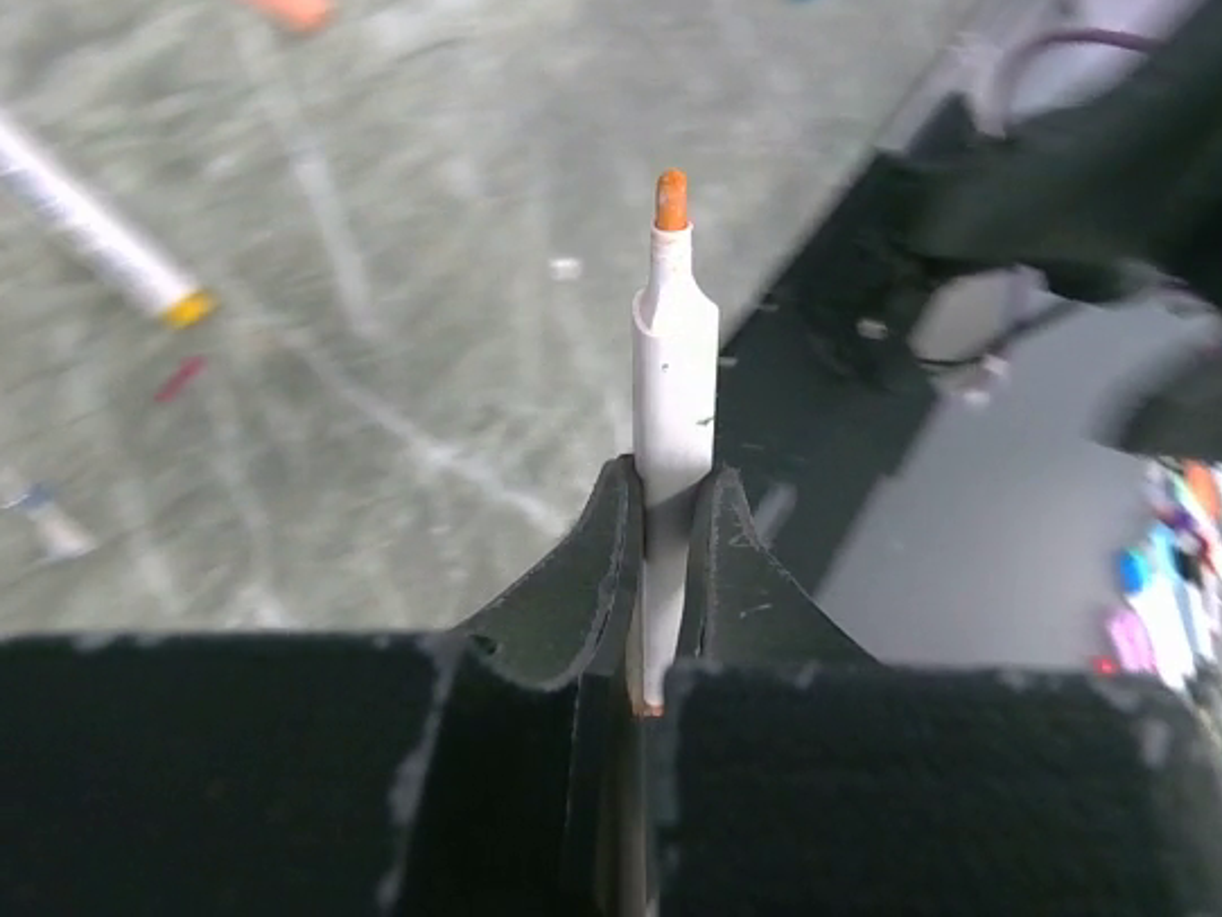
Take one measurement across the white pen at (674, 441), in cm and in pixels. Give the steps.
Real size ≈ 1.1 cm
Edges: (635, 441), (712, 441)
Apparent size = 712 - 635 = 77 px
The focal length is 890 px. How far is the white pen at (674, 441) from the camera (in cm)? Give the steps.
Distance = focal length · real size / apparent size = 890 · 1.1 / 77 = 12.7 cm
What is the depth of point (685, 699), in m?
0.03
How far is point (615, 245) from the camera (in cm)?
35.9
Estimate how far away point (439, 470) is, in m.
0.30
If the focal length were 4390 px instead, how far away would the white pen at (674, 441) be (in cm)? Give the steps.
Distance = focal length · real size / apparent size = 4390 · 1.1 / 77 = 62.7 cm
